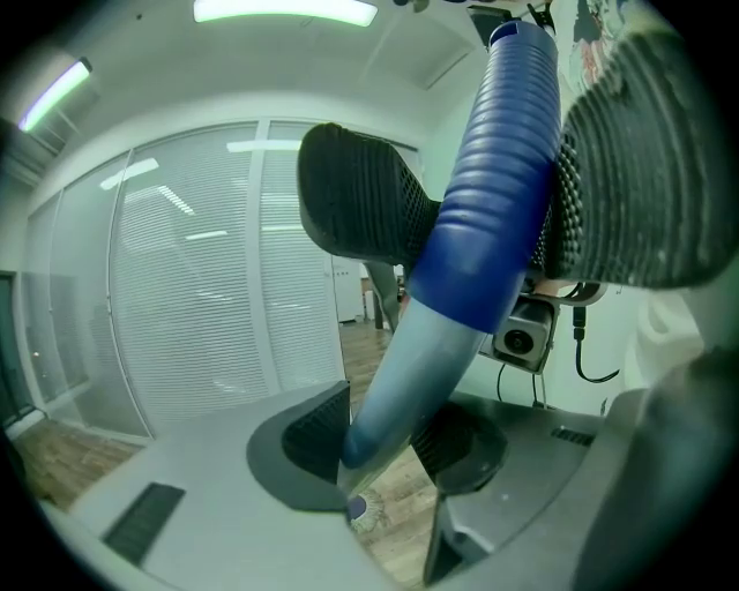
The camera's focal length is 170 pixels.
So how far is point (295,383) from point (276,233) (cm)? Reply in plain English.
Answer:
They're about 101.0 centimetres apart.
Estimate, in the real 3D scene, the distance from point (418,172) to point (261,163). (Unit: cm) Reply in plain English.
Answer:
About 135.7 centimetres, straight-line.
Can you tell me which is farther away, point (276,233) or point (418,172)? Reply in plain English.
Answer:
That's point (418,172).
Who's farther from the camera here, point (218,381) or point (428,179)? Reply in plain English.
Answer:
The farther one is point (428,179).
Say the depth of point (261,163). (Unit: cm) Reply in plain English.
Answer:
90.4 centimetres or so.
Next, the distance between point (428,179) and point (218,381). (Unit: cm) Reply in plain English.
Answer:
Just about 229.0 centimetres.
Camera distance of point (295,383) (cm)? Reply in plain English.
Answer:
106.6 centimetres or so.
